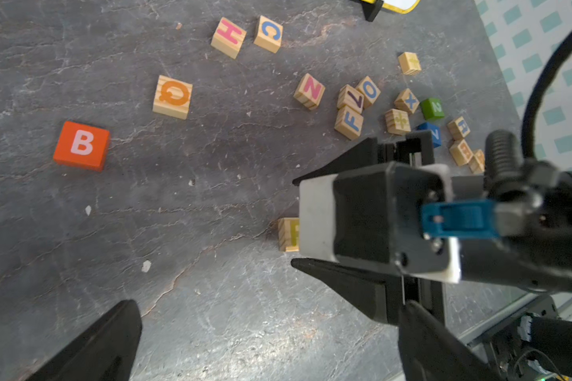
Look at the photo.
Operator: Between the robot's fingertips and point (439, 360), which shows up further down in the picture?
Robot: Point (439, 360).
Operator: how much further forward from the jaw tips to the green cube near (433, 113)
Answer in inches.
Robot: 13.6 inches.
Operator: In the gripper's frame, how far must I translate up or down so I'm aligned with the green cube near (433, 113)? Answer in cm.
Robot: 3.1 centimeters down.
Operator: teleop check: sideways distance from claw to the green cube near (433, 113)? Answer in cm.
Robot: 26.3 centimeters to the right.
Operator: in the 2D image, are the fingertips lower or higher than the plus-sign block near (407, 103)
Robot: Lower.
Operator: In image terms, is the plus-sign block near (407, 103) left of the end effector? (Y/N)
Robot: N.
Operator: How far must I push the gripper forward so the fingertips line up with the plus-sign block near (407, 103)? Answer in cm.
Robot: 33.0 centimeters.
